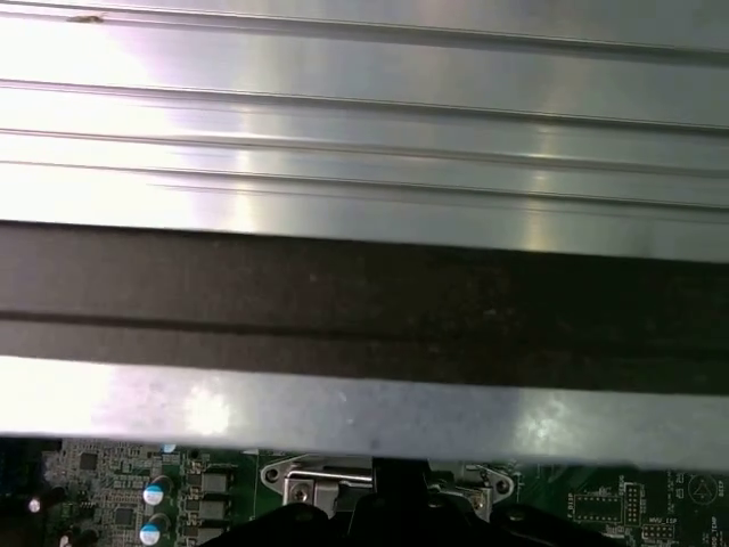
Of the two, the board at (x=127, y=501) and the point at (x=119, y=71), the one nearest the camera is the board at (x=127, y=501).
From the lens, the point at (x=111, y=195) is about 21.4 cm away.
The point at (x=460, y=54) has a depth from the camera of 21.9 cm.
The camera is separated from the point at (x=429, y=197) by 21.8 cm.
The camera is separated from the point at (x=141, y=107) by 21.5 cm.
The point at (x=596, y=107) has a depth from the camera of 21.9 cm.
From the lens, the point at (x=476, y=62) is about 21.9 cm away.
